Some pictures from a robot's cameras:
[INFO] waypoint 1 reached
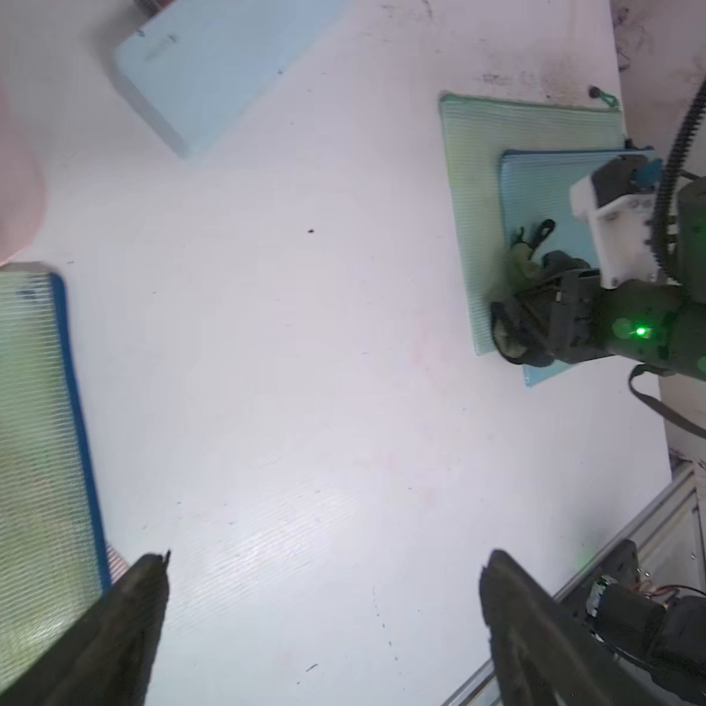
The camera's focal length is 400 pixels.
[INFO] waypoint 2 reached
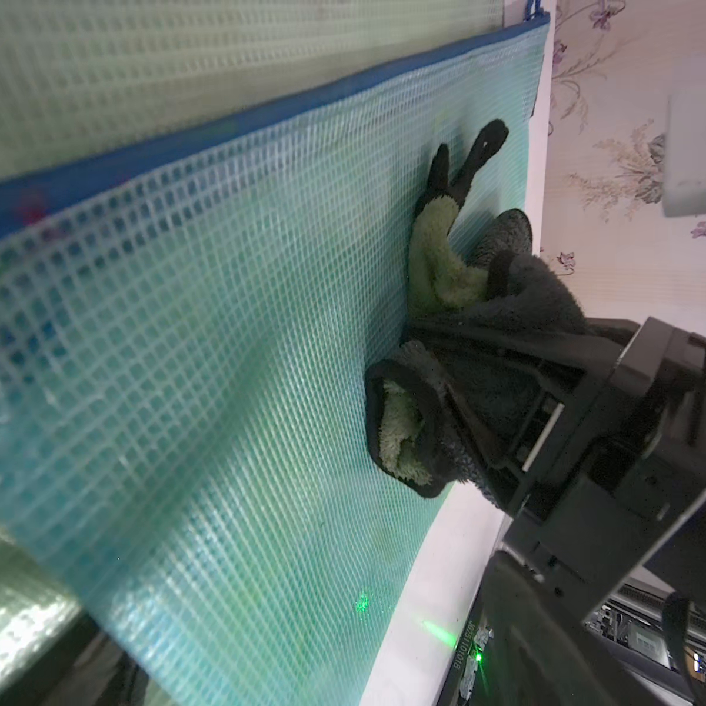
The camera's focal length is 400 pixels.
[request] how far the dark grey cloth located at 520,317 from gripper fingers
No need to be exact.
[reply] Estimated at 0.11 metres.
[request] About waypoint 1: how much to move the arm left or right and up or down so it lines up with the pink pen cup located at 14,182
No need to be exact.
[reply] 0.13 metres to the left and 0.07 metres up, then it's aligned.
